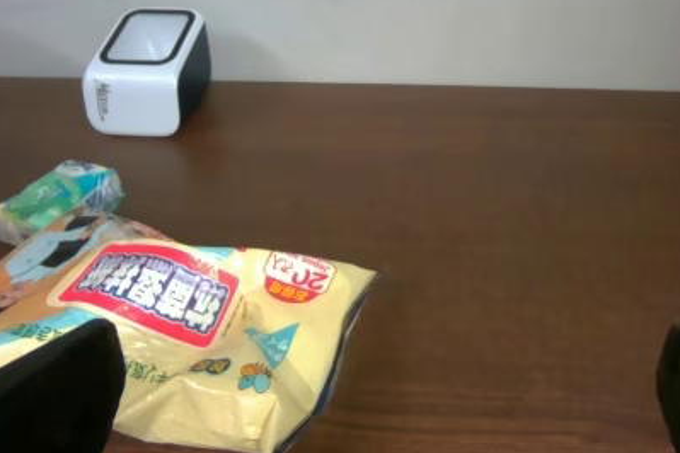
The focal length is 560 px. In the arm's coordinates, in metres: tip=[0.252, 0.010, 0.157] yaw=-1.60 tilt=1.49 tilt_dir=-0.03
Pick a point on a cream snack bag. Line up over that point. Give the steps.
Cream snack bag: pixel (230, 317)
Where the gripper would land: below the image
Gap right in the image ≈ -0.082 m
Gap up in the image ≈ 0.140 m
Image right, in the arm's axes = (cos(yaw), sin(yaw)) = (cos(-1.60), sin(-1.60)) = (-0.029, -1.000)
Image up, in the arm's axes = (-sin(yaw), cos(yaw)) = (1.000, -0.029)
Move = gap right · image right + gap up · image up = -0.082 · (-0.029, -1.000) + 0.140 · (1.000, -0.029) = (0.142, 0.078) m
New position = tip + move = (0.252, 0.010) + (0.142, 0.078) = (0.394, 0.088) m
Length of the move = √(0.142² + 0.078²) = 0.162 m
Lined up before the move (within 0.02 m)? 0.162 ≥ 0.02, so no
